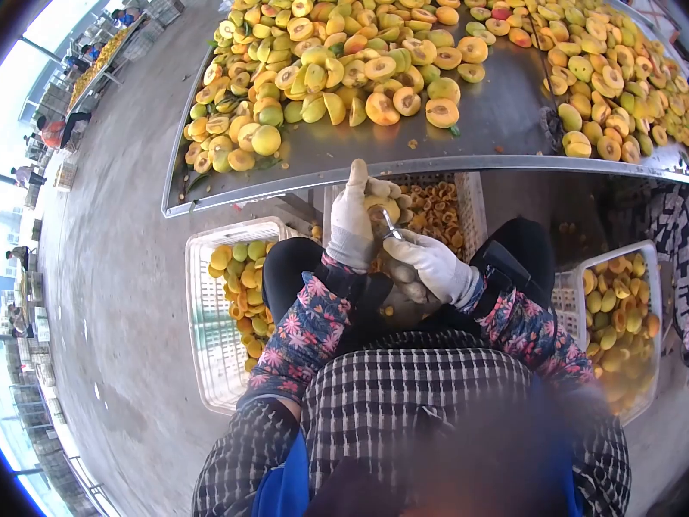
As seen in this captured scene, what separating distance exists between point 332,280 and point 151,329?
1307 mm

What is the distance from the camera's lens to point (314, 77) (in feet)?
1.313

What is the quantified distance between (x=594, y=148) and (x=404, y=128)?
41.4 cm

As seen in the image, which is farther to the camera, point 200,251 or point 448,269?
point 200,251

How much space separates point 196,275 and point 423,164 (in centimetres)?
70.0

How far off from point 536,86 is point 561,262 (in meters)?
0.561

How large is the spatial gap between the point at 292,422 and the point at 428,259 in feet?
0.776

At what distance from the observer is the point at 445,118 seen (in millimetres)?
389

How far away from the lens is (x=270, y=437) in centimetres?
21.1

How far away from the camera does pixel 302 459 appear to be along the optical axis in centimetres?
17.8

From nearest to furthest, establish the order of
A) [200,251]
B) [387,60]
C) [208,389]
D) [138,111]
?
[387,60], [208,389], [200,251], [138,111]

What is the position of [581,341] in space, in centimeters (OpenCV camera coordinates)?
(54.1, 19.5, 40.2)

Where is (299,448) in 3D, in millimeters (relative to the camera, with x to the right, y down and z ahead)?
(-44, 174, 195)

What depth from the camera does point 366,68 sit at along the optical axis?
0.391 m

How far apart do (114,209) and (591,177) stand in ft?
8.491

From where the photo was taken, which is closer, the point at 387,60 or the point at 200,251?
the point at 387,60

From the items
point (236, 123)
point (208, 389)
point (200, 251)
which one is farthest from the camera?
point (200, 251)

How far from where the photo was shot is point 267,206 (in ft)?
3.291

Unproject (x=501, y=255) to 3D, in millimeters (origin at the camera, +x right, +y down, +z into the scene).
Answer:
(195, -3, 289)

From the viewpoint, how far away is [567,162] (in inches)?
11.96

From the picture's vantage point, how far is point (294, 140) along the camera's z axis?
0.525m

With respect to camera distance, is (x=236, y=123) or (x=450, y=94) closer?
(x=450, y=94)

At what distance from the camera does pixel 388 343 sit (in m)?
0.401
